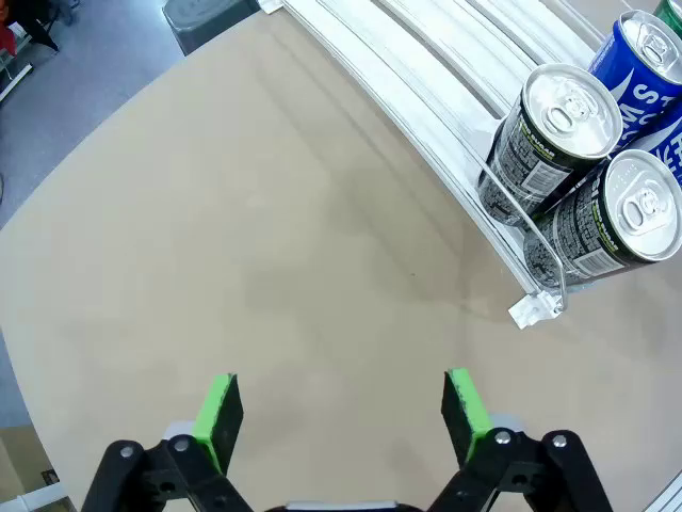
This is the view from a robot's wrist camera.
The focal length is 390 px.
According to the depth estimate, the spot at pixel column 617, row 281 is 10in from the camera.
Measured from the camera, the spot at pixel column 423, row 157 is 11in away.
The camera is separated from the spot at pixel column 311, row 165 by 11in.
